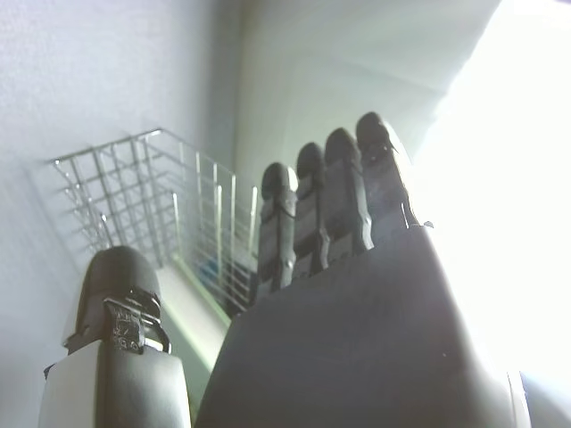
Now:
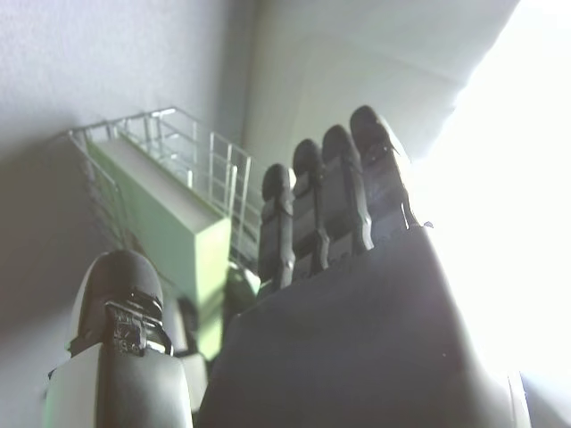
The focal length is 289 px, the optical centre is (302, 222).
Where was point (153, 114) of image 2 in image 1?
[139, 137]
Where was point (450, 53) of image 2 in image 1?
[429, 63]
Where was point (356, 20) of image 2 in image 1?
[337, 36]
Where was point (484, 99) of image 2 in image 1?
[466, 106]
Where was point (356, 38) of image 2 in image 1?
[338, 53]
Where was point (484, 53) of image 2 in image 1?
[463, 62]
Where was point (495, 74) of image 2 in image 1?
[475, 81]
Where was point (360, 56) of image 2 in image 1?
[344, 70]
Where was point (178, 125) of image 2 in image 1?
[164, 146]
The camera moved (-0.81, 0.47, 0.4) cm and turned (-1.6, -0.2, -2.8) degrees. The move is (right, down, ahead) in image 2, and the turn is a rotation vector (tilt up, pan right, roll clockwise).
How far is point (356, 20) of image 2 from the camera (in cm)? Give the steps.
In image 1: (337, 36)
Lens distortion: small
Corrected for the turn = (337, 36) rotated by (1.6, 0.2, 2.8) degrees = (348, 26)
Disparity in x = 348 - 356 = -8 px, too small to triangulate
Depth ≈ 33.2 cm
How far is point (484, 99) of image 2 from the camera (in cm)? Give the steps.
In image 1: (466, 106)
Lens distortion: small
Corrected for the turn = (466, 106) rotated by (1.6, 0.2, 2.8) degrees = (475, 105)
Disparity in x = 475 - 484 = -9 px, too small to triangulate
Depth ≈ 31.9 cm
